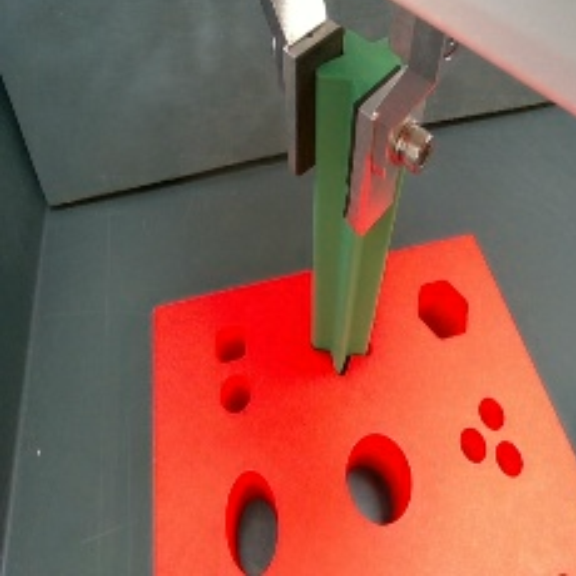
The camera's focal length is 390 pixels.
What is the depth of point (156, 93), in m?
0.352
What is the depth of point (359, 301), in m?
0.197
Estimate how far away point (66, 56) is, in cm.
33.2
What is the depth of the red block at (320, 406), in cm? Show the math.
Actual size ≈ 23.5 cm
Edge pixels: (154, 406), (552, 406)
Size in the image = 552 - 154 = 398 px
Depth = focal length * actual size / size in the image = 390 * 23.5 / 398 = 23.0 cm
